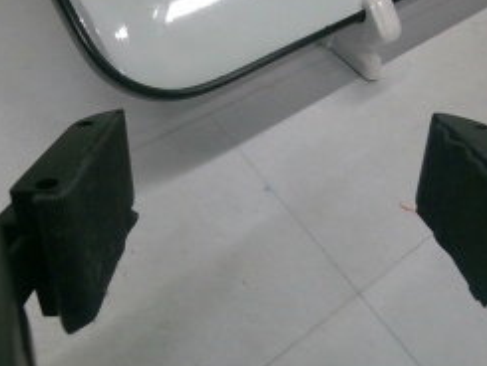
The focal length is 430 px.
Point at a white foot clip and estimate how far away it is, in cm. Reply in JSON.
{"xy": [360, 38], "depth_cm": 18.7}
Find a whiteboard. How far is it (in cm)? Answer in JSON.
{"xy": [183, 10], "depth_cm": 14.2}
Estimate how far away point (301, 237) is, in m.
0.155
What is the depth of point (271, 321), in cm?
13.8
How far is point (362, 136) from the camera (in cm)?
18.3
